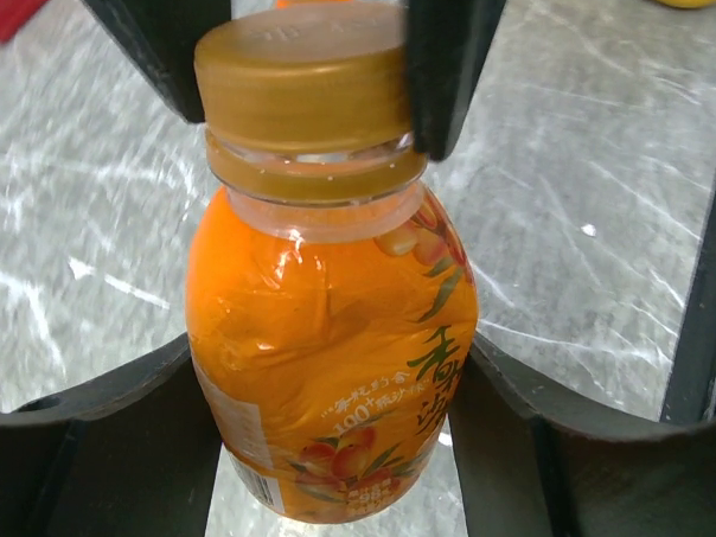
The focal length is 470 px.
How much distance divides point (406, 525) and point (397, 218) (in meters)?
0.25

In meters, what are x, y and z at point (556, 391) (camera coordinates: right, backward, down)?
(0.037, -0.087, 0.023)

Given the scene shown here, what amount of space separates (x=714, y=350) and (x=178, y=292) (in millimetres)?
370

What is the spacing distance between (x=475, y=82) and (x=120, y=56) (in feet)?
1.59

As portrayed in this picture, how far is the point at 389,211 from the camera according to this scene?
79 millimetres

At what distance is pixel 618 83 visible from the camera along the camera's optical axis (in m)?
0.37

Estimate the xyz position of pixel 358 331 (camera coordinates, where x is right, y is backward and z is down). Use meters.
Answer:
(0.000, -0.087, 0.012)

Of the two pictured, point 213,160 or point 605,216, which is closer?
point 213,160

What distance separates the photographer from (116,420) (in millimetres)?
73

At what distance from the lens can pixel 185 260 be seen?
355mm

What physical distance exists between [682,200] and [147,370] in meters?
0.37

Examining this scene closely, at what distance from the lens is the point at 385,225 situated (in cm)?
8.0

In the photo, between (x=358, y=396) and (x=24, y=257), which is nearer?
(x=358, y=396)

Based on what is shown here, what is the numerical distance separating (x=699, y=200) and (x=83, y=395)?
1.288 feet

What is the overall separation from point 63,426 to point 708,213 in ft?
1.31

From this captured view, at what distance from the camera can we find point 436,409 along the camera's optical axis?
11.2 centimetres

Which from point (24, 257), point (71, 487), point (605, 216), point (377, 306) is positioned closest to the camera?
point (71, 487)

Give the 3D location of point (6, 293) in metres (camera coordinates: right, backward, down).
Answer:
(-0.274, -0.360, 0.019)

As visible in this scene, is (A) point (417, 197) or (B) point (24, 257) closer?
(A) point (417, 197)

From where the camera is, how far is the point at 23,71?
0.45 metres

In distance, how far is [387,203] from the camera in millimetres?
77

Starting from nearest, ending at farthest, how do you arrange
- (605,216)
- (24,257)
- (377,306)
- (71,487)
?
(71,487)
(377,306)
(605,216)
(24,257)

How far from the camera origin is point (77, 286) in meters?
0.36
